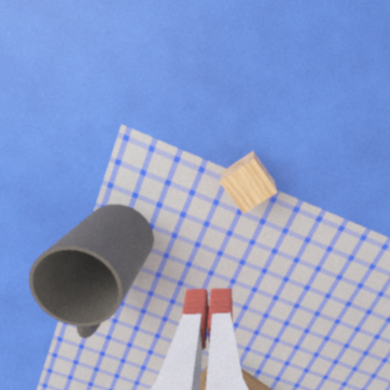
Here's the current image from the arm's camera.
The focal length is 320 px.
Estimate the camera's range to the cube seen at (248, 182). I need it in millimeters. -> Approximately 269 mm
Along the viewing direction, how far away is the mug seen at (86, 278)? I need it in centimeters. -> Approximately 32.2 cm
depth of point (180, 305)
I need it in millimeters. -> Approximately 361 mm
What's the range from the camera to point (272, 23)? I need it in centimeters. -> Approximately 26.0 cm
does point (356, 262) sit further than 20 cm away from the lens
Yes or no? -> Yes
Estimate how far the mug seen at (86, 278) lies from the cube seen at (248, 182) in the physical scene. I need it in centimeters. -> Approximately 17.7 cm
